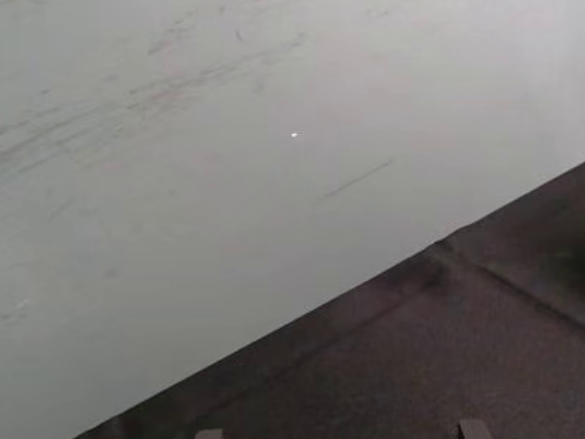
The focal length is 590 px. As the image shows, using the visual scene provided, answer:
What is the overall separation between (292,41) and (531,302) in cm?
43.6

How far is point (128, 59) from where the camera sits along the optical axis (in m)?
0.63

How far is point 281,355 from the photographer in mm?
412

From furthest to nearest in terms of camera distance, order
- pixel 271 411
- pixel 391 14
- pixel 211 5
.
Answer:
pixel 391 14, pixel 211 5, pixel 271 411

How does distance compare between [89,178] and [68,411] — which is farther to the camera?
[68,411]

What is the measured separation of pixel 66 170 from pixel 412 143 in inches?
16.44

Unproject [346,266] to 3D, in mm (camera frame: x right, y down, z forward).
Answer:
(73, 63, 788)

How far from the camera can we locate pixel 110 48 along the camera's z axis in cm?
62.5

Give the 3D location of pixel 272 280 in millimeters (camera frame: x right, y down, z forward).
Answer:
(-24, 78, 762)

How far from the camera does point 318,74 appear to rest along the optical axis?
698 mm

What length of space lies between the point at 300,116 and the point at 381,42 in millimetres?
134

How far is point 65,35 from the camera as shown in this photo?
60.9 centimetres

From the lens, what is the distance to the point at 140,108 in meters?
0.65

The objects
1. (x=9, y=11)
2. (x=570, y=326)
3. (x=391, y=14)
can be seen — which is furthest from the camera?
(x=391, y=14)

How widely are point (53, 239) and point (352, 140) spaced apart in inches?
14.45

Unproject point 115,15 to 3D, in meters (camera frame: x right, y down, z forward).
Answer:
(-0.183, -0.211, 0.617)

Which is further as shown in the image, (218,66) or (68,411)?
(68,411)

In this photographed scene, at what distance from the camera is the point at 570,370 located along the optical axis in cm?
30.0

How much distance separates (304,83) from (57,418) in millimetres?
502

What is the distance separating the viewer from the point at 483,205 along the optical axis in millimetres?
824

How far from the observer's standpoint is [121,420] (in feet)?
1.38

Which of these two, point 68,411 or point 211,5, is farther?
point 68,411

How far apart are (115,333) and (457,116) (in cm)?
51.1
